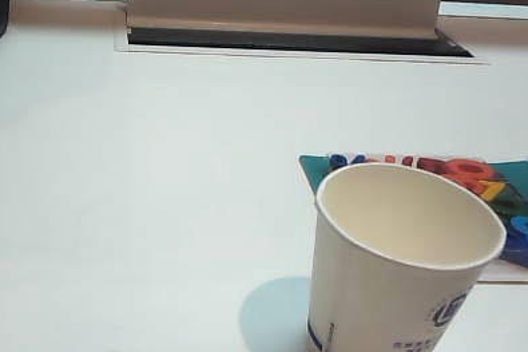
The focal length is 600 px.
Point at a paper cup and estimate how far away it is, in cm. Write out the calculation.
Pixel: (394, 275)
Edges: (310, 276), (483, 272)
Apparent size = √((483 - 310)² + (276 - 272)²) = 173 px
Actual size ≈ 7.0 cm
Depth = focal length · actual size / apparent size = 600 · 7.0 / 173 = 24.3 cm
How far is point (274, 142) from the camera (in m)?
0.466
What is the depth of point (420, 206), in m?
0.285
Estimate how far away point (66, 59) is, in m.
0.572
